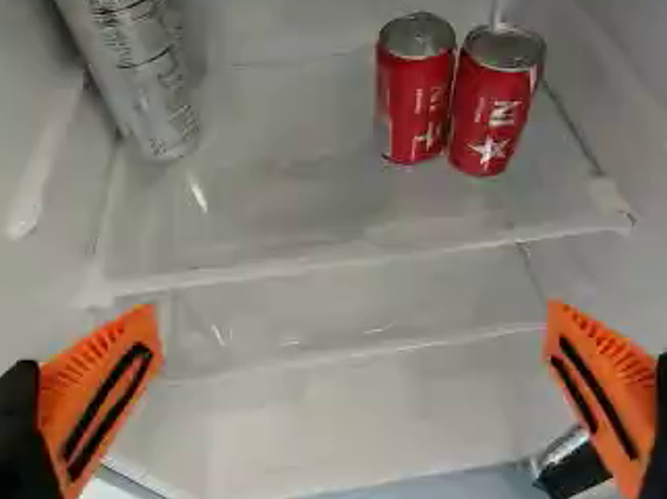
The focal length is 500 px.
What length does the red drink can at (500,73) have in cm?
About 10.7 cm.
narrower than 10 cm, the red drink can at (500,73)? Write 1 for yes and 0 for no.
1
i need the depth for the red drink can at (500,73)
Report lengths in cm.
About 32.4 cm.
